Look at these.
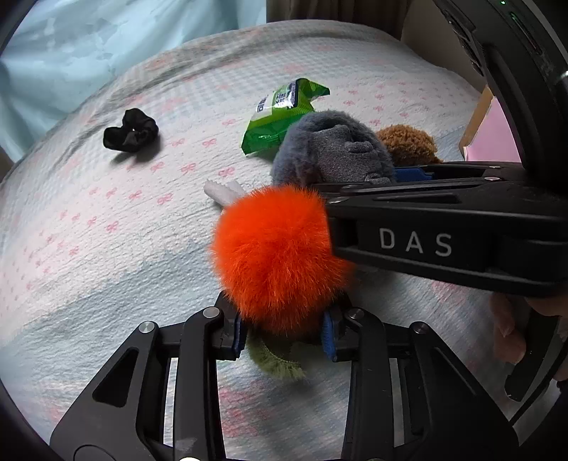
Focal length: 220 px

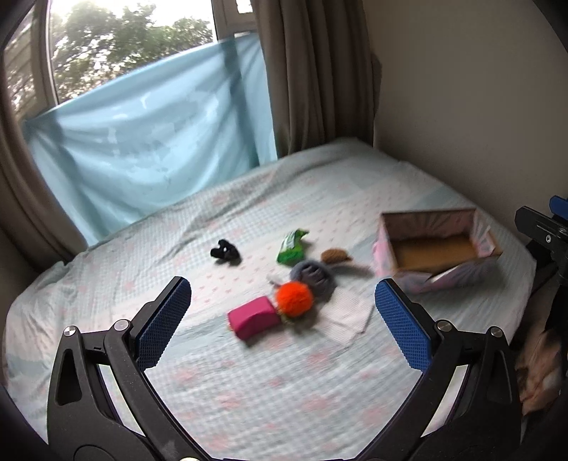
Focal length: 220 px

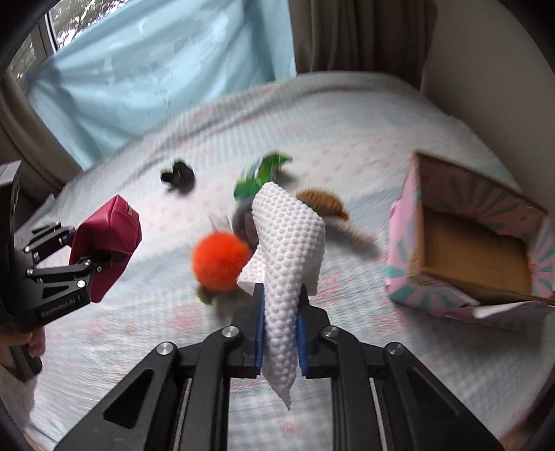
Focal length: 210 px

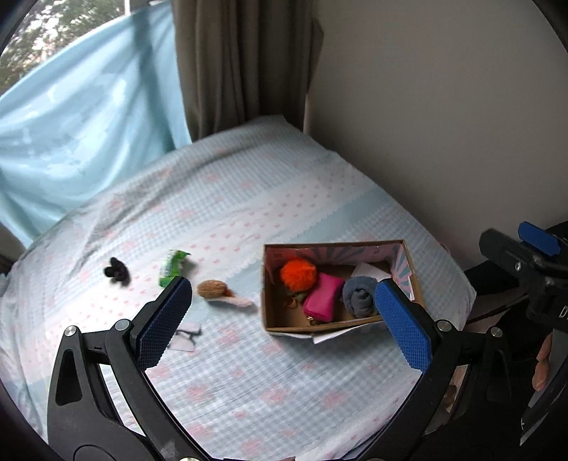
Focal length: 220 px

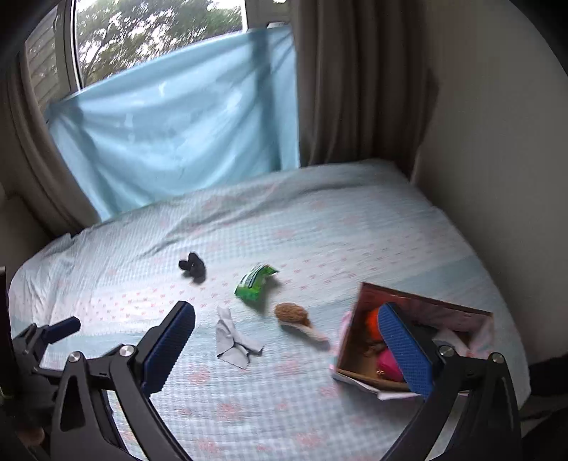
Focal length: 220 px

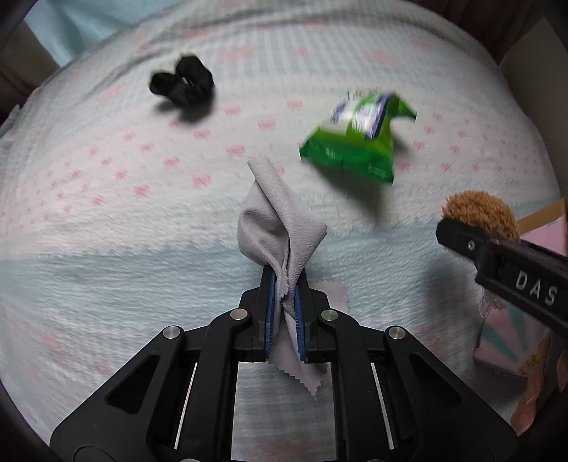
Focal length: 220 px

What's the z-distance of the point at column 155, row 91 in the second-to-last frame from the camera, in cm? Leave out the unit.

61.8

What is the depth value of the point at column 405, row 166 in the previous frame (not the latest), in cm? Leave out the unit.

87.6

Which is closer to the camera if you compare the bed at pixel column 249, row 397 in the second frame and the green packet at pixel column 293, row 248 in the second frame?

bed

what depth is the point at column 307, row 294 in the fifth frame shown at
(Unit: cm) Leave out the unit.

48.0

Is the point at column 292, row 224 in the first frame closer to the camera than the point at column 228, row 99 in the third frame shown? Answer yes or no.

Yes

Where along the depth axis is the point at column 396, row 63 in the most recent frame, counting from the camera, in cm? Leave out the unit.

24.3

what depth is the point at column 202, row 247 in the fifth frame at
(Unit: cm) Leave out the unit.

59.7

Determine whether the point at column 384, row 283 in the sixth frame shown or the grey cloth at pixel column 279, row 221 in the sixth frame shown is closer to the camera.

grey cloth at pixel column 279, row 221 in the sixth frame shown

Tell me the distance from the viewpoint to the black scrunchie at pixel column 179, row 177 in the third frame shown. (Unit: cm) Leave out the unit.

37.5

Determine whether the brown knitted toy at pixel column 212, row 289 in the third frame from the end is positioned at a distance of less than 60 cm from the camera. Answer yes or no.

Yes

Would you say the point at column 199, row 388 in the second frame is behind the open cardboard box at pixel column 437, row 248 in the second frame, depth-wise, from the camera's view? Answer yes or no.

No

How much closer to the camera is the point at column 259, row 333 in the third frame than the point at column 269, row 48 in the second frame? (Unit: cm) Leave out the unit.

59.1

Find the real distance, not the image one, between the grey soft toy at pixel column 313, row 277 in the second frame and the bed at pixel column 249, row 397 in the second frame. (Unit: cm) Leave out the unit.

29.1

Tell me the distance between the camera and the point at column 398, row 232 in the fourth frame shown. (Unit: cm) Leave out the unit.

56.5

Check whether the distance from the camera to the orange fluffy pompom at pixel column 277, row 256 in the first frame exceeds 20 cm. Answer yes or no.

No

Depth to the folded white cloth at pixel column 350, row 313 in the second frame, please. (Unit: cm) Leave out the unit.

41.6

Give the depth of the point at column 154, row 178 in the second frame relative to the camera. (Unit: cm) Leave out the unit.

87.9

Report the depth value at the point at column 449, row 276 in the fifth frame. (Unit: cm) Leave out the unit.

45.8

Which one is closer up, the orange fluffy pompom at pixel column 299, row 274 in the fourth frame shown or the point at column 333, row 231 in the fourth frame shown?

orange fluffy pompom at pixel column 299, row 274 in the fourth frame shown

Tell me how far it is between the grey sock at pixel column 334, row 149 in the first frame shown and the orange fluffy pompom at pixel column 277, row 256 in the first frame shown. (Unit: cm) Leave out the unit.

6.6

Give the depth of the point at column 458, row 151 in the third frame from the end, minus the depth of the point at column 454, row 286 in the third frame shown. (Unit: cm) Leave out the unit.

32.6

